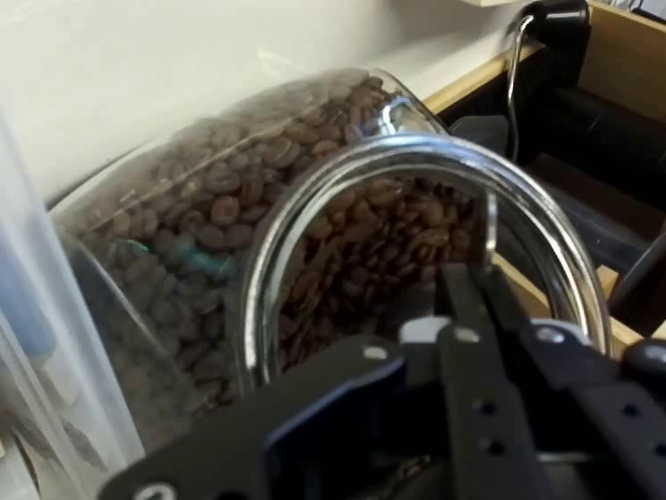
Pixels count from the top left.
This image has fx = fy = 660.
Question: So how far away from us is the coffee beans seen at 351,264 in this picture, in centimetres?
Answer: About 21.7 centimetres.

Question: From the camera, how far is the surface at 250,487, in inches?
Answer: Somewhere near 3.5 inches.

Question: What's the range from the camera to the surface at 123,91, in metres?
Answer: 0.252 metres from the camera.

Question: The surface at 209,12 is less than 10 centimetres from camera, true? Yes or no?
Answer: no

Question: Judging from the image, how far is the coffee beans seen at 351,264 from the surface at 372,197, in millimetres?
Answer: 23 millimetres or so.

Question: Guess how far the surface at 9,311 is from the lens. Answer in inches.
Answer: 7.0 inches.

